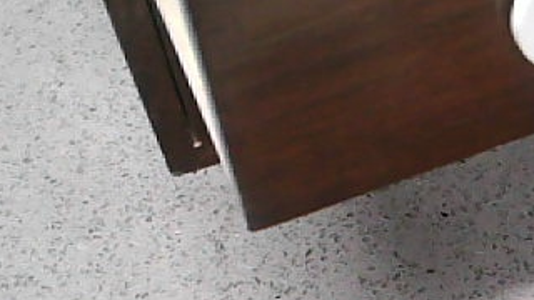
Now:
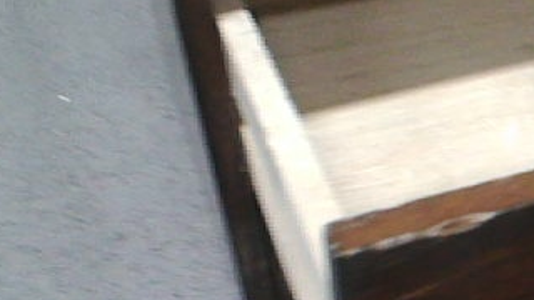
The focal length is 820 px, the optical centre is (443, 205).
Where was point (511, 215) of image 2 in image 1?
out of view
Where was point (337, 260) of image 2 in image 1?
out of view
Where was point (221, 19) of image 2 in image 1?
out of view
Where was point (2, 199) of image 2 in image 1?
out of view
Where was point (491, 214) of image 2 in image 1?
out of view
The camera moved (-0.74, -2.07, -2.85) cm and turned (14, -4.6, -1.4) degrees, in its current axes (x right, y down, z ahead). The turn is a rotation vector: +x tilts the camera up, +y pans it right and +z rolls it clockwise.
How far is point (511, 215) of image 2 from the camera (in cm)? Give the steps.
Match in image 1: out of view, so can't triangulate
Depth ≈ 15.4 cm
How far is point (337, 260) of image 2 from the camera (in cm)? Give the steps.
Match in image 1: out of view, so can't triangulate
Depth ≈ 14.3 cm
